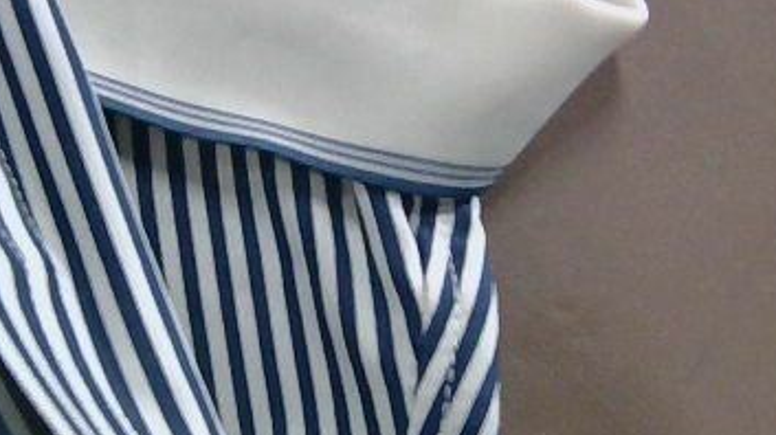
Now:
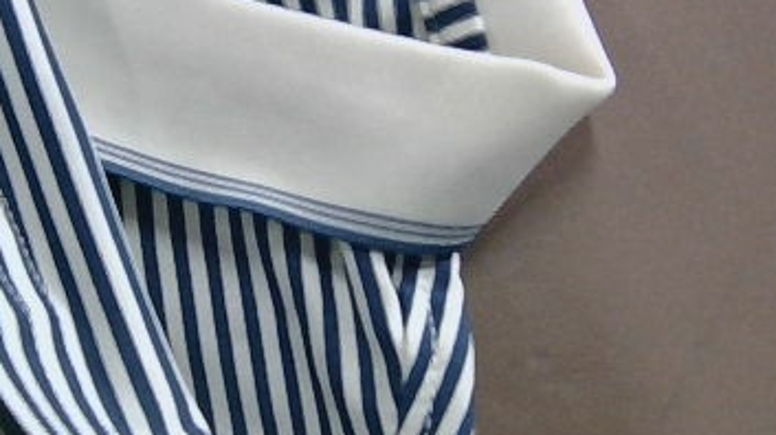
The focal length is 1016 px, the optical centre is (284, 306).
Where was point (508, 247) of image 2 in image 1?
[531, 192]
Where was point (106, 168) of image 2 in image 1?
[104, 104]
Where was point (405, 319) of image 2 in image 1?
[424, 266]
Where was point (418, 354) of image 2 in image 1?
[439, 302]
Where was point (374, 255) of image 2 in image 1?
[391, 198]
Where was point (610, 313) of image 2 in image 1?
[638, 262]
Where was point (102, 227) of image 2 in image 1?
[99, 170]
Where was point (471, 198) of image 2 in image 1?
[493, 137]
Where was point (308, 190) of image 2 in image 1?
[321, 127]
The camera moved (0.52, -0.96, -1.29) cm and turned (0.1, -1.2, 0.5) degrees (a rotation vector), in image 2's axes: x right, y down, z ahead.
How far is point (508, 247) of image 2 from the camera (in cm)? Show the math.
Same point in image 1: (531, 192)
Lens distortion: small
Without the rotation = (531, 192) rotated by (-0.1, 1.2, -0.5) degrees = (553, 191)
Shift in y = 191 - 247 = -56 px
Pixels from centre = 191 - 306 = -115 px
Depth = (focal length * move down - pixels from centre * move ahead) / shift = (1016 * (-0.96) - (-115) * (-1.29)) / (-56) = (-975.36 - 148.35) / (-56) = -1123.71 / (-56) = 20.1 cm
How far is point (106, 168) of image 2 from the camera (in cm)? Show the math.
Same point in image 1: (104, 104)
Lens distortion: small
Without the rotation = (104, 104) rotated by (-0.1, 1.2, -0.5) degrees = (124, 108)
Shift in y = 108 - 168 = -60 px
Pixels from centre = 108 - 306 = -198 px
Depth = (focal length * move down - pixels from centre * move ahead) / shift = (1016 * (-0.96) - (-198) * (-1.29)) / (-60) = (-975.36 - 255.42) / (-60) = -1230.78 / (-60) = 20.5 cm
